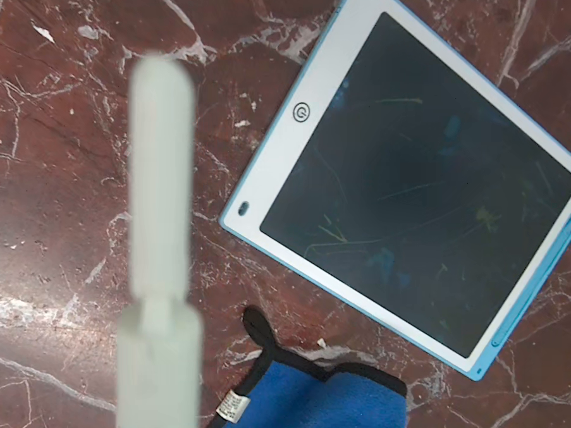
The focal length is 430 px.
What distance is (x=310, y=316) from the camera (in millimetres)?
365

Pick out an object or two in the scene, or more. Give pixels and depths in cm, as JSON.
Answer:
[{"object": "white drawing tablet", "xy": [423, 181], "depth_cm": 38.1}]

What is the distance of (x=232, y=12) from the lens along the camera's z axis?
0.288 meters

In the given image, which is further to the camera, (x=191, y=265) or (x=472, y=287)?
(x=472, y=287)

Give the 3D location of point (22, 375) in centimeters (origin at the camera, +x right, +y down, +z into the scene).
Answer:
(-18.3, 10.9, 26.4)

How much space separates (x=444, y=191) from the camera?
0.392m

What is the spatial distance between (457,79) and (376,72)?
6.8 cm

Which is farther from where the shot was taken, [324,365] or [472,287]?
[472,287]

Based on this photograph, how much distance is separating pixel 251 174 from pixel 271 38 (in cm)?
8.8

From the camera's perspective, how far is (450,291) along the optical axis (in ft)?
1.366

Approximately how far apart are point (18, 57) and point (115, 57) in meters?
0.061

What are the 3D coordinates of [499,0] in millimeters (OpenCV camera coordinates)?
(148, -148, 382)

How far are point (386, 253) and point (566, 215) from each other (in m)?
0.169

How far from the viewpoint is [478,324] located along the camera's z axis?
437mm

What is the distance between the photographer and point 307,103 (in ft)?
1.056

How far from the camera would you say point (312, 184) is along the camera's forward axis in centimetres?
33.6

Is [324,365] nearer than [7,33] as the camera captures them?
No

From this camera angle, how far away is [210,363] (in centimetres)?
33.2
